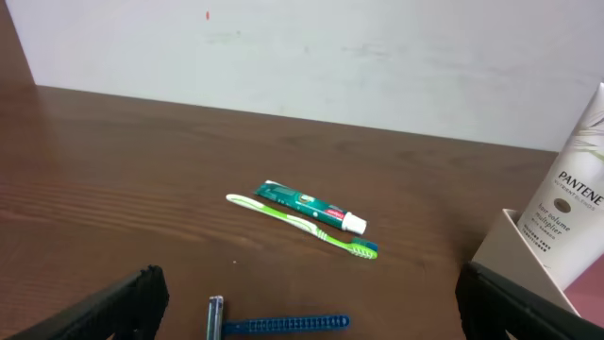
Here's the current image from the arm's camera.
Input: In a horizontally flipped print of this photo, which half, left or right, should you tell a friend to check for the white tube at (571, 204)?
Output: left
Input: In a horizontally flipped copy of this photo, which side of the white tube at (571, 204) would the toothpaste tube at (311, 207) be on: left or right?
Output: right
